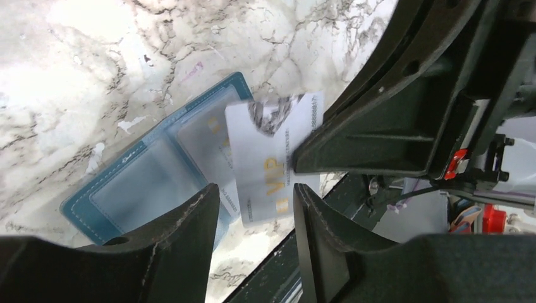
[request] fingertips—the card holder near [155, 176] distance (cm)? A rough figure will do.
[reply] Looks like 7cm.
